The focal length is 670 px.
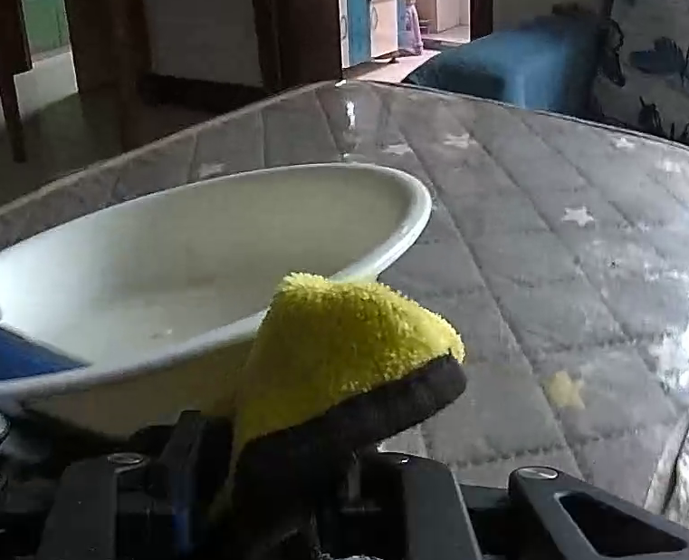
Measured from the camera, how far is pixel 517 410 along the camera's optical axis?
25.3 centimetres

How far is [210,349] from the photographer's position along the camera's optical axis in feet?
0.484

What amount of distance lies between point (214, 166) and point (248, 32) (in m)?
2.150

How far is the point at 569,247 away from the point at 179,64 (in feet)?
8.755

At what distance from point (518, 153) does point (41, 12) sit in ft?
12.732

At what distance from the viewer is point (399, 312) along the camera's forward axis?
0.368 feet

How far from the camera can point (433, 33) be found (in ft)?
12.628

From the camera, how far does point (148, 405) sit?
0.495ft

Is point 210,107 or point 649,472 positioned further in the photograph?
point 210,107

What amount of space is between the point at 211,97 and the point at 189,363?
2.714m

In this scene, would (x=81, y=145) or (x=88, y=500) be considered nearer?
(x=88, y=500)

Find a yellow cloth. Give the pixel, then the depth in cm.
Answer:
(340, 349), 10.9 cm

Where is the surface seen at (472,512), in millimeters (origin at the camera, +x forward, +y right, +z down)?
(90, 18, 32)

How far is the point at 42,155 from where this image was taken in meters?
2.454

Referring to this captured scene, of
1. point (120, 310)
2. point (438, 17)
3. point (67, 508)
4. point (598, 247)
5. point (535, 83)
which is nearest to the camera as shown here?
point (67, 508)

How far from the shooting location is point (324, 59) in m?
2.494

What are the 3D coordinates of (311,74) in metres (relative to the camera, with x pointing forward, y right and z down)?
(2.460, -0.112, -0.766)

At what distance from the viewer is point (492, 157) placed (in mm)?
478
